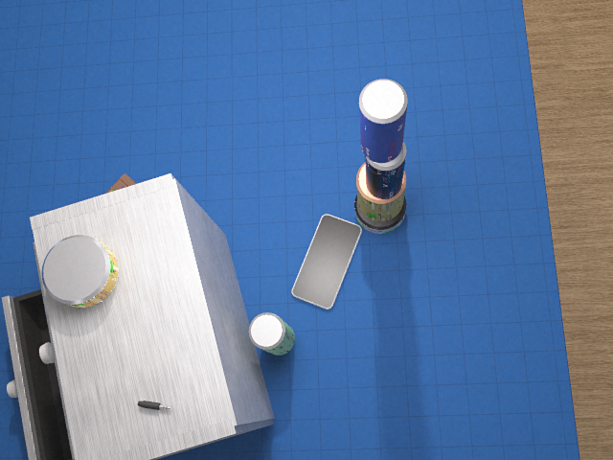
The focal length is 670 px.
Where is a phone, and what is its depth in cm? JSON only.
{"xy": [327, 262], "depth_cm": 110.0}
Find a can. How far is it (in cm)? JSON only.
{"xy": [382, 120], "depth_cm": 72.1}
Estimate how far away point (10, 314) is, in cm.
104.2
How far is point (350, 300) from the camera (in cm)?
108.9
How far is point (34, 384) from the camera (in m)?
1.031
